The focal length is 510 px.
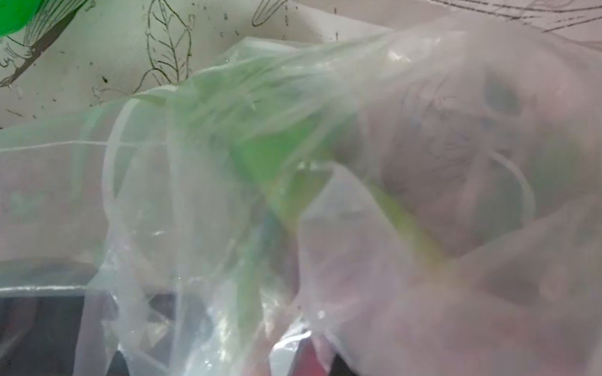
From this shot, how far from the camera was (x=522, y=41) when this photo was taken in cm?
14.7

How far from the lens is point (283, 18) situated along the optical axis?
196mm

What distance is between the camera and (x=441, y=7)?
6.30 inches

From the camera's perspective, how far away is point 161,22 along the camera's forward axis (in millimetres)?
235
